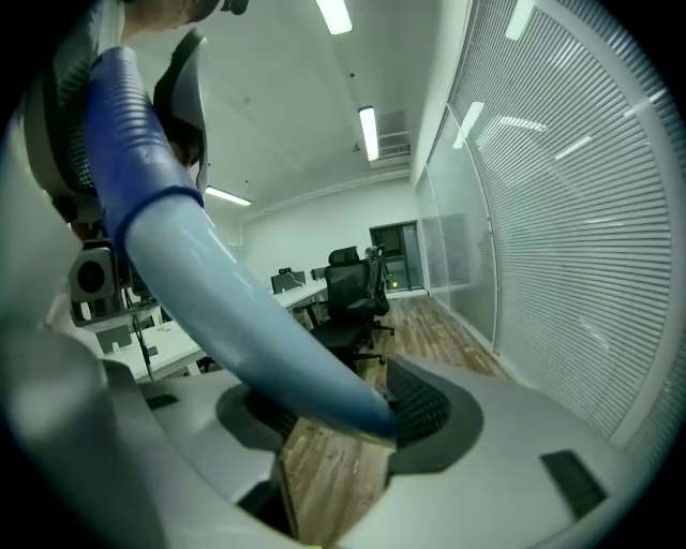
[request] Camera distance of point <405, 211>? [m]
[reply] ~3.612 meters
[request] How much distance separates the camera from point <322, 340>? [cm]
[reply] ~124.9 centimeters
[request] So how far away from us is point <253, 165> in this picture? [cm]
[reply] ~281.1 centimeters
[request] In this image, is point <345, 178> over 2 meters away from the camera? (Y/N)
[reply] Y
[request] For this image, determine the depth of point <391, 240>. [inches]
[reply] ~159.1 inches
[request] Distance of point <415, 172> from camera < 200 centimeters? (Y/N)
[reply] N
